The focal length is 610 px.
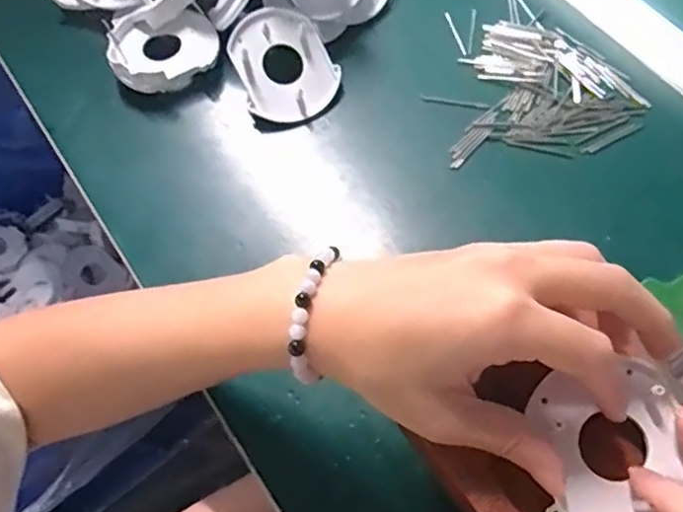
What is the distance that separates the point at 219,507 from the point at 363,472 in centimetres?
22.1

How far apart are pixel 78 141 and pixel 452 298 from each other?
300 mm

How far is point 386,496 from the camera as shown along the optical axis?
0.289m

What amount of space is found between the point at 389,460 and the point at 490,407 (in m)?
0.104

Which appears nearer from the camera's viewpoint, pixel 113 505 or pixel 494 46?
pixel 494 46

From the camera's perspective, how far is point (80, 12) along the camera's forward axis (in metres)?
0.447

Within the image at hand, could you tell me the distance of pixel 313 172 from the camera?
1.238 ft

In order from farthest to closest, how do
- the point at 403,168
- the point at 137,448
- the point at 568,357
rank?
1. the point at 137,448
2. the point at 403,168
3. the point at 568,357

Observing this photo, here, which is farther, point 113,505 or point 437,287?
point 113,505

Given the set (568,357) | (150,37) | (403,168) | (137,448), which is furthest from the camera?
(137,448)

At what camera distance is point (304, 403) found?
0.311m

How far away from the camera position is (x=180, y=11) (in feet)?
1.377

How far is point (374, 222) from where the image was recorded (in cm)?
36.2

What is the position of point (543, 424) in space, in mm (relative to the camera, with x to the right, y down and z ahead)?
(77, 64, 223)

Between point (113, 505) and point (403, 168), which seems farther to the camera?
point (113, 505)

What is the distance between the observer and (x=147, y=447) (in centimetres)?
72.2

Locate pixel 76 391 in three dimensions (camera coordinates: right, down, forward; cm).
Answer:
(-11.3, 5.8, 26.8)

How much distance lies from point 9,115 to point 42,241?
15.3 centimetres

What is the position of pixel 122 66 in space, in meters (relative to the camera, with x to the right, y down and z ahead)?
(-0.137, -0.120, 0.402)

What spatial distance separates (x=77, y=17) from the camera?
0.452 meters

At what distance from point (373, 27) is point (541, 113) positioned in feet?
0.444

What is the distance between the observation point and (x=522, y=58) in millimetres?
405
